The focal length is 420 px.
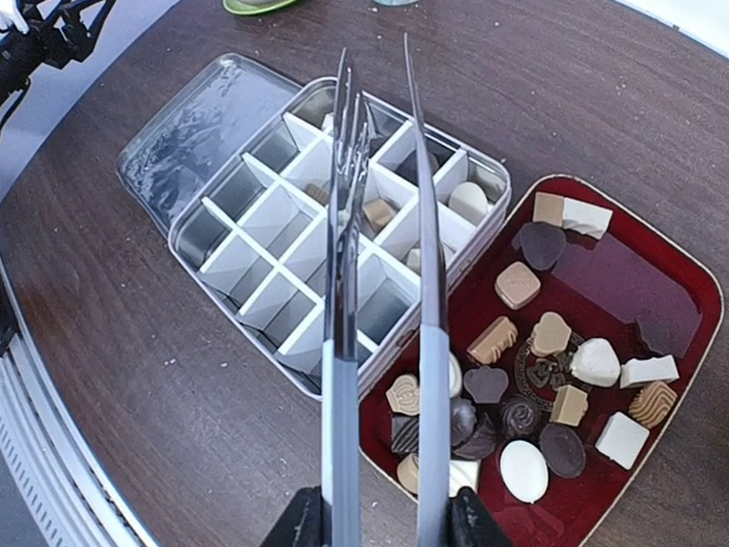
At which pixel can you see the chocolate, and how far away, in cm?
[521,416], 22.9 cm

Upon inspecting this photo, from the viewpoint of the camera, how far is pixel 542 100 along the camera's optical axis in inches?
12.84

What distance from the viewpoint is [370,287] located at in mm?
283

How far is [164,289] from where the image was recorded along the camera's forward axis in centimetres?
34.4

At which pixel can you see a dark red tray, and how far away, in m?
[690, 346], 0.228 m

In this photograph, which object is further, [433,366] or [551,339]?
[551,339]

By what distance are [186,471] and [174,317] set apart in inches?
4.98

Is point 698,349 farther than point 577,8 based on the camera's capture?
No

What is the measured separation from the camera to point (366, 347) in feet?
0.779

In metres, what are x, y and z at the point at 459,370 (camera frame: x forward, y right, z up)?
(0.254, 0.059, -0.060)

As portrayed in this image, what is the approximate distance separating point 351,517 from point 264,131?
0.288m

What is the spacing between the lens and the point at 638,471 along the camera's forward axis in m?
0.214

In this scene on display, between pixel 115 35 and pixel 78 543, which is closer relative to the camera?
pixel 78 543

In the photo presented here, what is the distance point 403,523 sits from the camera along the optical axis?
24.0 centimetres

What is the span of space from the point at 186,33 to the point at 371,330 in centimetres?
49.8

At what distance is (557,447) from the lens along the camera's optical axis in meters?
0.218

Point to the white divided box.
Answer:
[273, 251]

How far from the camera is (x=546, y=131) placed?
314 millimetres

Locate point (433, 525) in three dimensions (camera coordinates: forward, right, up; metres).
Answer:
(0.075, 0.014, -0.051)

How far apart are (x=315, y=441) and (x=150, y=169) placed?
0.320m
